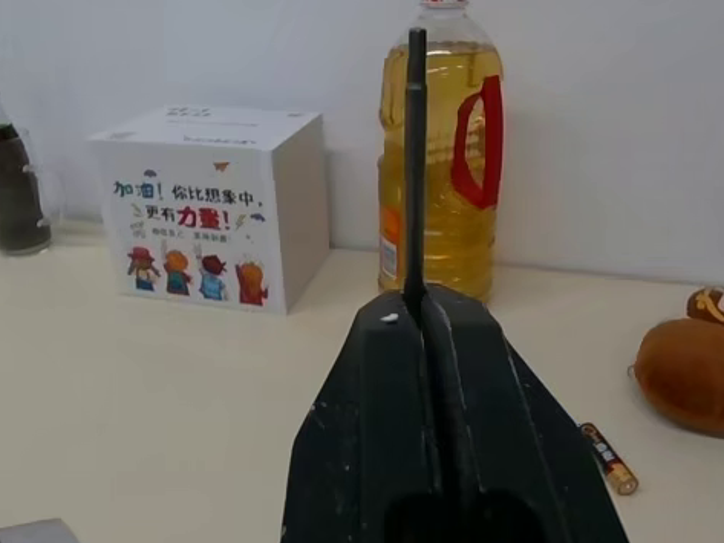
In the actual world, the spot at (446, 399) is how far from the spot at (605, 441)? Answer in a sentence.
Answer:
As the crow flies, the spot at (446, 399) to the spot at (605, 441) is 341 mm.
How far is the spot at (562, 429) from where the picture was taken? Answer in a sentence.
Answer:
The camera's distance to the spot at (562, 429) comes out to 67 mm.
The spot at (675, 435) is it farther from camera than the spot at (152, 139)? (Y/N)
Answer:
N
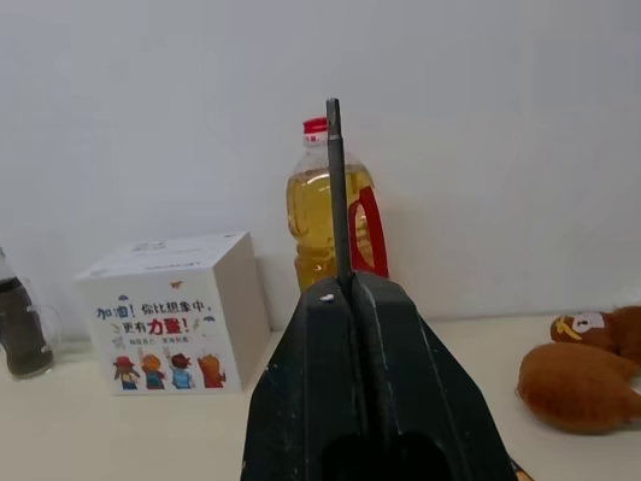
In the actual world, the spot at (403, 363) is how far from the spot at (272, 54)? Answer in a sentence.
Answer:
As the crow flies, the spot at (403, 363) to the spot at (272, 54) is 512 mm.
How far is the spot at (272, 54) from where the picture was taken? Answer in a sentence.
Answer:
The camera's distance to the spot at (272, 54) comes out to 523 mm.
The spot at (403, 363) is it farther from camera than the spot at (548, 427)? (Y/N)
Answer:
N
